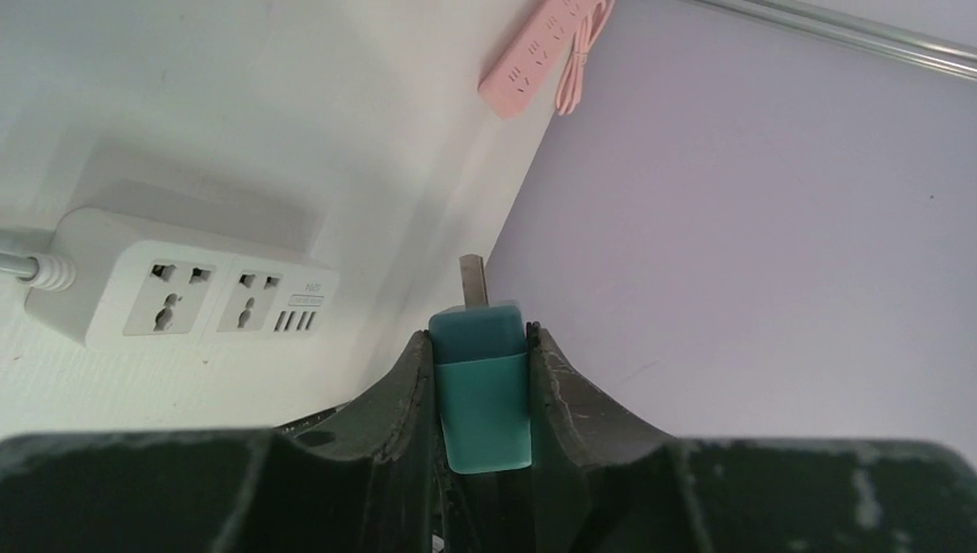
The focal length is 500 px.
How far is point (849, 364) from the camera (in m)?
0.71
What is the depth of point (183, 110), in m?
0.21
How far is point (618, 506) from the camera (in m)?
0.05
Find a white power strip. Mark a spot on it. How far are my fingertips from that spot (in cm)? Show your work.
Where the fingertips would meet: at (485, 337), depth: about 14.9 cm
White power strip: at (178, 287), depth: about 21.0 cm
Ahead = object depth - fingertip depth = 21.0 - 14.9 = 6.1 cm
Right of the fingertips: about -13.2 cm
Down from the fingertips: about -1.4 cm
Distance = sqrt(ahead^2 + right^2 + down^2) = sqrt(6.1^2 + (-13.2)^2 + (-1.4)^2) = 14.6 cm
